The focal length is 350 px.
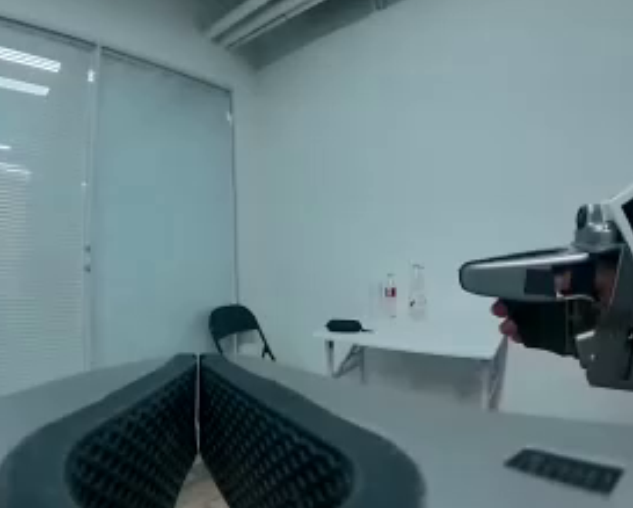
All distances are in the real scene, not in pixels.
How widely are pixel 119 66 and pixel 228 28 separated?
3.034 feet

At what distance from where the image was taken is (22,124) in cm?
119.3

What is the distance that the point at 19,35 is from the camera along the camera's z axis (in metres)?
1.110

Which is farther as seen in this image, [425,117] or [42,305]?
[425,117]

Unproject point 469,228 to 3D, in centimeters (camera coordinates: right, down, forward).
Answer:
(80.9, -11.4, 190.7)

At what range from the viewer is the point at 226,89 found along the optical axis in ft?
7.782

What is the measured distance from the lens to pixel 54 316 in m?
1.400

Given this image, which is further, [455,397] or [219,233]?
[219,233]

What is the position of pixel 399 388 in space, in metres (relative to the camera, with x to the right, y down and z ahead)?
(0.508, 0.788, 2.150)

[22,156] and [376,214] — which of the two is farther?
[376,214]

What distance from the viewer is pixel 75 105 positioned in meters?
1.427

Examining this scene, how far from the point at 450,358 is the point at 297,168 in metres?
1.506

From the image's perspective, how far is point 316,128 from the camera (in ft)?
7.715

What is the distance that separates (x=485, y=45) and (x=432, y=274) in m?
1.287

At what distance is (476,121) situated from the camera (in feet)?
6.063

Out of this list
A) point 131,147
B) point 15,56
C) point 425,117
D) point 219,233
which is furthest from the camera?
point 219,233

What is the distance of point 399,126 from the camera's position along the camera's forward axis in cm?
206.4

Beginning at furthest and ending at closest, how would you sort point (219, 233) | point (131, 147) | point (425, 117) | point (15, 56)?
1. point (219, 233)
2. point (425, 117)
3. point (131, 147)
4. point (15, 56)

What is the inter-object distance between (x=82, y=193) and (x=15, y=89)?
0.660 m

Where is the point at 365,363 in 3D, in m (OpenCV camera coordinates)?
(0.309, 0.664, 2.243)

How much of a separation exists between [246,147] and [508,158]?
172.8cm

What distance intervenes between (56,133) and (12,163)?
0.291m

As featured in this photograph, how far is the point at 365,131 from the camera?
2.175 m
